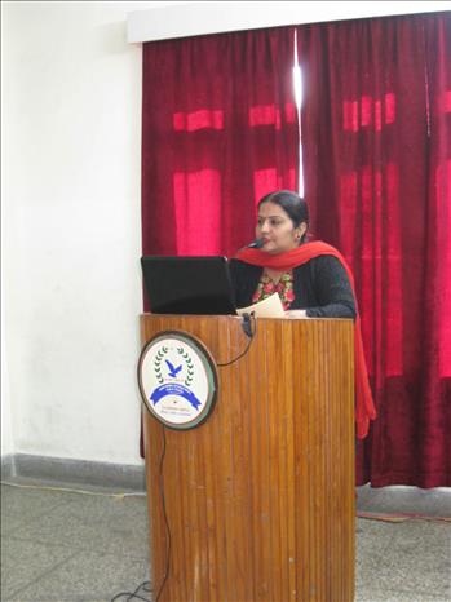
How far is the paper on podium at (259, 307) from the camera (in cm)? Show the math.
Edges: (237, 314), (279, 296)
True size across the view ≈ 11.4 cm
Apparent size = √((279 − 237)² + (314 − 296)²) = 46 px
Focal length ≈ 690 px
Depth = focal length × true size / apparent size = 690 × 11.4 / 46 = 171.0 cm
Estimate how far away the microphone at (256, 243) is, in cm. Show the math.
Edges: (247, 245), (263, 245)
True size across the view ≈ 5.5 cm
Apparent size = 263 − 247 = 16 px
Depth = focal length × true size / apparent size = 690 × 5.5 / 16 = 237.2 cm
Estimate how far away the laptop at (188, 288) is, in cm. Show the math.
Edges: (143, 285), (231, 285)
True size across the view ≈ 21.8 cm
Apparent size = 231 − 143 = 88 px
Depth = focal length × true size / apparent size = 690 × 21.8 / 88 = 170.9 cm
